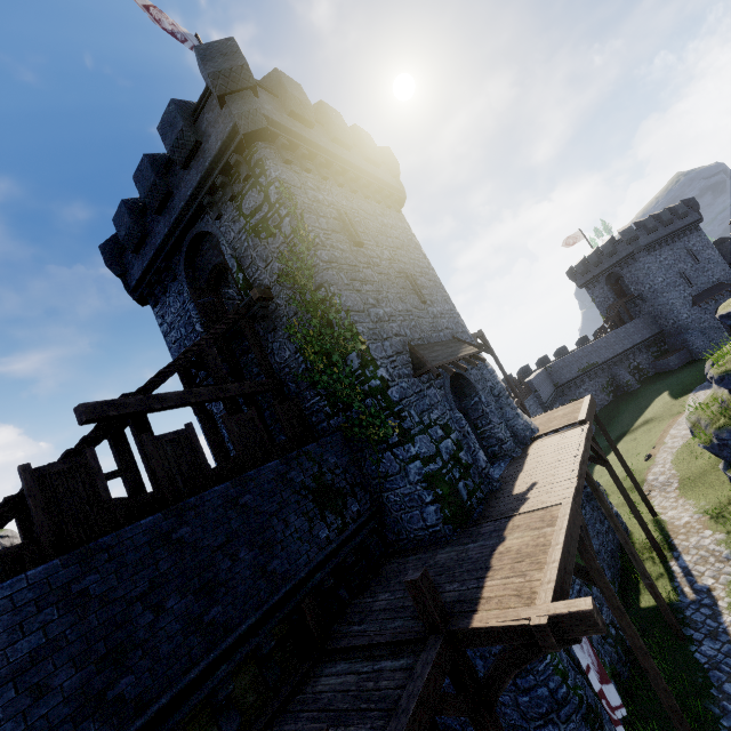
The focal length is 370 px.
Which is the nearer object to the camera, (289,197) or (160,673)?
(160,673)

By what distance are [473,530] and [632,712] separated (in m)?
6.26

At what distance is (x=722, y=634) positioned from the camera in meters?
10.3

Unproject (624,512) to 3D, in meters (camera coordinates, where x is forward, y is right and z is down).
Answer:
(19.50, 13.80, 7.83)

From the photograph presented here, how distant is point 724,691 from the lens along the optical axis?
899cm

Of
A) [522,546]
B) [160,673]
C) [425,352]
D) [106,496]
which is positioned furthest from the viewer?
[425,352]

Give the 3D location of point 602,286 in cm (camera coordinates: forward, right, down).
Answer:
(4994, 3238, -1085)

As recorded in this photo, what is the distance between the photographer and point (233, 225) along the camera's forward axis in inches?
526

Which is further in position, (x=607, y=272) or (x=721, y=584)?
(x=607, y=272)

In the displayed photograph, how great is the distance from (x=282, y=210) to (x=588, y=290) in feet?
175

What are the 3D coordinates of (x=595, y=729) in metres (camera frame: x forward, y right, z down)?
(7.79, 4.90, 7.75)

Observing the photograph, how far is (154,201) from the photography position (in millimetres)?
14539

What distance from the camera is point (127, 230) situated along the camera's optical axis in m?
15.7

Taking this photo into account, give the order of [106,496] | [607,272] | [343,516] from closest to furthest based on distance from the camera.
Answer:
[106,496] < [343,516] < [607,272]

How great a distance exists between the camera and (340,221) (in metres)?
13.8

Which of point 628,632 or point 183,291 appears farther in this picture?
point 183,291

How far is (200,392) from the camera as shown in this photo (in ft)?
32.2

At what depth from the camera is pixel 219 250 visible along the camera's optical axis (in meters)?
13.8

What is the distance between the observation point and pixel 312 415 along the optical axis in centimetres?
1241

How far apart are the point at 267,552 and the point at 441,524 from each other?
488cm

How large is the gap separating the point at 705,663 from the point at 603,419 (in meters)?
34.4

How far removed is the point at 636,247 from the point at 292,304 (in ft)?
157

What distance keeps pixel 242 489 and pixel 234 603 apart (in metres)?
2.12
